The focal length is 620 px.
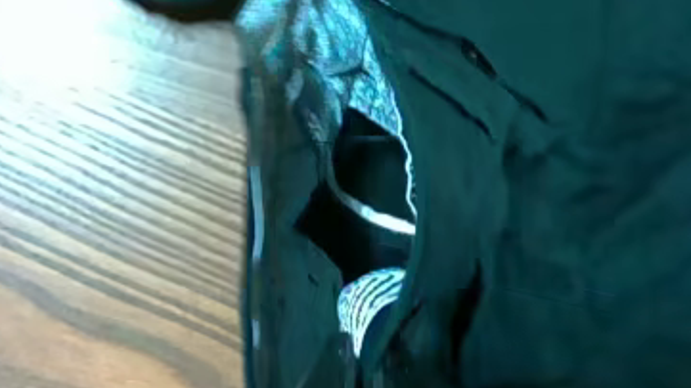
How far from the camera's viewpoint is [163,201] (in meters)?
0.34

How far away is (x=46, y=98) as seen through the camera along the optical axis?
328 mm

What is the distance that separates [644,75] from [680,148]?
0.05 m

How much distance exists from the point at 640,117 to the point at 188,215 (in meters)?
0.26

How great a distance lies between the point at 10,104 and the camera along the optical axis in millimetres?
325

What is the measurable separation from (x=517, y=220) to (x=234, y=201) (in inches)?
6.12

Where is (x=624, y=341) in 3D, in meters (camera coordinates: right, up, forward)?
(0.157, -0.082, 0.348)

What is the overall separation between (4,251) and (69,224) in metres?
0.03

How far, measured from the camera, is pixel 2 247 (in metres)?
0.32

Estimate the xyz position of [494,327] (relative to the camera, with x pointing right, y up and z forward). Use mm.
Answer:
(80, -71, 334)

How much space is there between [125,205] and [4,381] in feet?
0.34

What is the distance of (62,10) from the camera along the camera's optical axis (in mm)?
329

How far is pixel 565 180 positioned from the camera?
1.141 feet

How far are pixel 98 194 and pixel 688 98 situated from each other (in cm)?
33.8

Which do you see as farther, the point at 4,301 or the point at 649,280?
the point at 649,280

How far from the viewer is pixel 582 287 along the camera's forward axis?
34.4cm

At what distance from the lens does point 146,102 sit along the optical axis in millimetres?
335

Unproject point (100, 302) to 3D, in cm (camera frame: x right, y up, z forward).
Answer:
(-12.6, -5.6, 33.1)

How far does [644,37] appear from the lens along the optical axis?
0.36m
